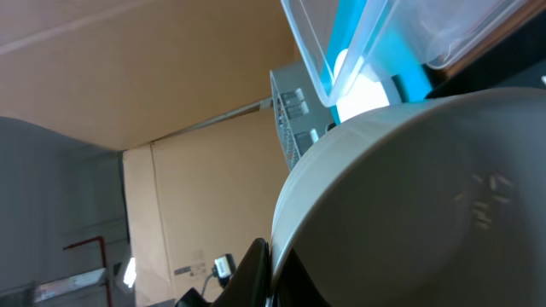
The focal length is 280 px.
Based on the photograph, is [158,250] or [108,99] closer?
[108,99]

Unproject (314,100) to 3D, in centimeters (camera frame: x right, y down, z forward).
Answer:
(9.4, -11.2, 59.5)

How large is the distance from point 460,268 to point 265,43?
2.296 ft

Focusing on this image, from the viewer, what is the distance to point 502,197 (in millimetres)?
122

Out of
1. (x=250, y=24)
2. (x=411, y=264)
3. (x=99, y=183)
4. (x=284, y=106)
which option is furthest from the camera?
(x=99, y=183)

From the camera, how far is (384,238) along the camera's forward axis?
0.446 feet

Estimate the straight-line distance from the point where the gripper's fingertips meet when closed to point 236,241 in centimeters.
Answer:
116.6

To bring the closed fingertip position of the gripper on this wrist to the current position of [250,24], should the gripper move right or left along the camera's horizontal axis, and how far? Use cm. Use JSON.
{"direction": "left", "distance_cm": 4.7}

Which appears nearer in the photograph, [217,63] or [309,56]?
[309,56]

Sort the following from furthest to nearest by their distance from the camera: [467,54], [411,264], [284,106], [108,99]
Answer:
[108,99], [284,106], [467,54], [411,264]

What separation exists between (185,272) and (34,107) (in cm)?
83.3

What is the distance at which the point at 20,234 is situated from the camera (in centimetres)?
218.1

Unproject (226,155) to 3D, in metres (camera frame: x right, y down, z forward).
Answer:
(-0.203, 0.015, 1.283)

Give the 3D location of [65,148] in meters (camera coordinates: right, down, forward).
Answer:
(-1.971, -0.035, 2.632)

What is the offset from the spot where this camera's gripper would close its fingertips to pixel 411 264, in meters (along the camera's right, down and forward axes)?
(0.070, 0.021, 0.041)

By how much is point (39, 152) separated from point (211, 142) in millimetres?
2131

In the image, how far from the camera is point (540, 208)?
0.112 meters

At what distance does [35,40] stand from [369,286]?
684 millimetres

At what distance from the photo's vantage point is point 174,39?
0.619 metres

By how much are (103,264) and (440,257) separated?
3.107 meters

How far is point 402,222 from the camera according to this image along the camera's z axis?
13.5cm

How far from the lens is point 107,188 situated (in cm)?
276.2

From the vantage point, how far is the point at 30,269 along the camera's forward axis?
7.134 feet

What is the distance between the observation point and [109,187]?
109.05 inches

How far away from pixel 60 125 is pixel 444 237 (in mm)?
989

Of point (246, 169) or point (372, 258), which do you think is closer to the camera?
point (372, 258)

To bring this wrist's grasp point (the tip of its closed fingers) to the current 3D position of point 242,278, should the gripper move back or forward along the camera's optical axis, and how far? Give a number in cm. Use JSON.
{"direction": "back", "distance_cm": 2.9}
